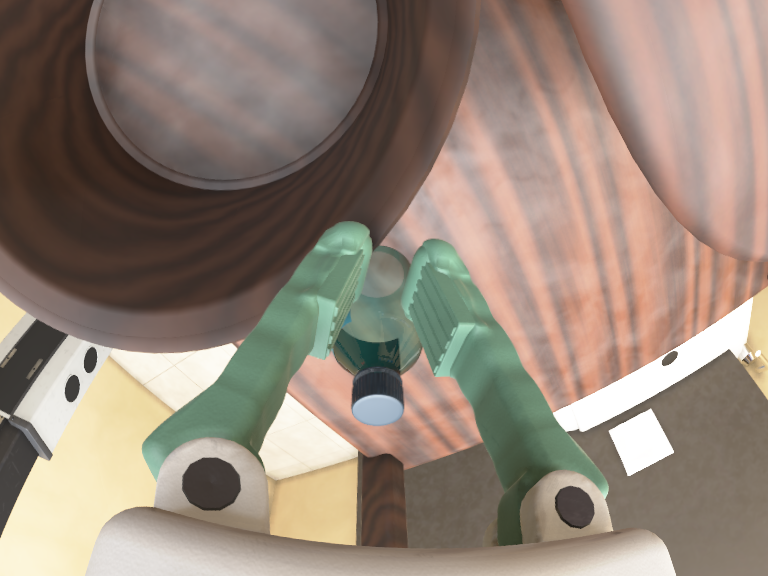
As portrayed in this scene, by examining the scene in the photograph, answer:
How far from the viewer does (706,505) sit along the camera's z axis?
76.8 centimetres

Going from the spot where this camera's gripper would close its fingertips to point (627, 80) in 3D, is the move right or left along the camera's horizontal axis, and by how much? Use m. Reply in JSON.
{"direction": "right", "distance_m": 0.070}

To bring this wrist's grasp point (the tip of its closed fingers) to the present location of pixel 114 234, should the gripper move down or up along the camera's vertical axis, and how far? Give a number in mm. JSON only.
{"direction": "up", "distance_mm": 27}

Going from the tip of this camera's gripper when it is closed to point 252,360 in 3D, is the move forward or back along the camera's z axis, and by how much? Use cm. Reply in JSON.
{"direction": "back", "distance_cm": 6.0}

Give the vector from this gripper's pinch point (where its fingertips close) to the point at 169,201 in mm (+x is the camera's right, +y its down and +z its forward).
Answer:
(-161, -57, 119)

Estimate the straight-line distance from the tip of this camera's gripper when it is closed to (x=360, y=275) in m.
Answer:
0.01

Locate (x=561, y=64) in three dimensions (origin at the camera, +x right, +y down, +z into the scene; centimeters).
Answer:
(13.7, -17.2, 24.3)

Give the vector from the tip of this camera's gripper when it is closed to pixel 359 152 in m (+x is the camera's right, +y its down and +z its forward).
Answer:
(-0.013, -0.057, 0.042)

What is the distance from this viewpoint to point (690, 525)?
761 millimetres

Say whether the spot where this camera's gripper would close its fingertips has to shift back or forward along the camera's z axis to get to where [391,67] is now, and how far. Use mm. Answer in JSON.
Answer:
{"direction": "forward", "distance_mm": 46}

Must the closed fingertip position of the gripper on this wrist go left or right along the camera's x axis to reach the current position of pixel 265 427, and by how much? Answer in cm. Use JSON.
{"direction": "left", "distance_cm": 2.6}

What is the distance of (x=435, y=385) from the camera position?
435mm

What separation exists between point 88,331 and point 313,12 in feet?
0.80

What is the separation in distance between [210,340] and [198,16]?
232mm

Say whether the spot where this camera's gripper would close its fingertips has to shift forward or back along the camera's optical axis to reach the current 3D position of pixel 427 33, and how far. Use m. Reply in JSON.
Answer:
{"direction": "back", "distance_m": 0.030}

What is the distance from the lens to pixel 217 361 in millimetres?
1520

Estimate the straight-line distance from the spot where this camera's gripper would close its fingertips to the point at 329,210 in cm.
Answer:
4.5

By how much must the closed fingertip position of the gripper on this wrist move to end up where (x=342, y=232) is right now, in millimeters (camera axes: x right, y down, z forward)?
(-14, -10, -18)

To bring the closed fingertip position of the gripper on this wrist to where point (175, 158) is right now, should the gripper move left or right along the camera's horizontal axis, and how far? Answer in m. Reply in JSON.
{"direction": "left", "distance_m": 0.170}

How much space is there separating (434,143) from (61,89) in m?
0.28
